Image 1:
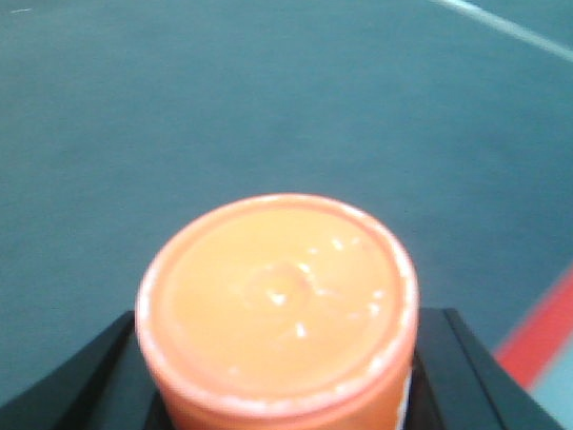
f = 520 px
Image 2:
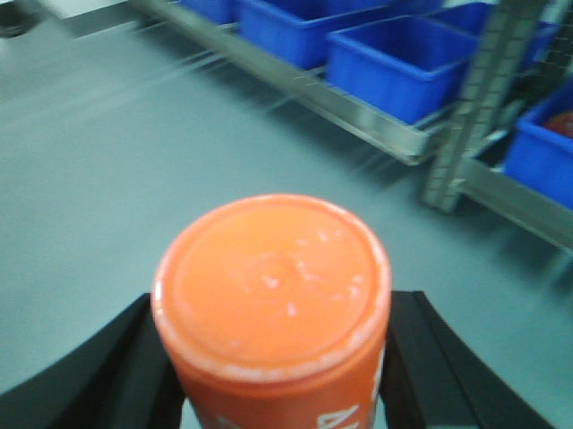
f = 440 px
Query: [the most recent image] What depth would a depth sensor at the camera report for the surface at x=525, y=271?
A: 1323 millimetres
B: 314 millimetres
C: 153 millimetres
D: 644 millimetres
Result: A
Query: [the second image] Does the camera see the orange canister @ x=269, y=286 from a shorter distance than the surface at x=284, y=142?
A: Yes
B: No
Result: A
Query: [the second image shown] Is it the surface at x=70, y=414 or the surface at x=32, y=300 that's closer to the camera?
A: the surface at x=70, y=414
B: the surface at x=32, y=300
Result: A
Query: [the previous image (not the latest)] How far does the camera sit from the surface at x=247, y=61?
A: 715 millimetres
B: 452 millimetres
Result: A
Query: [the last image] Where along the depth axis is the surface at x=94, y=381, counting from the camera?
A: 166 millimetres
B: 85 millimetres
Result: B
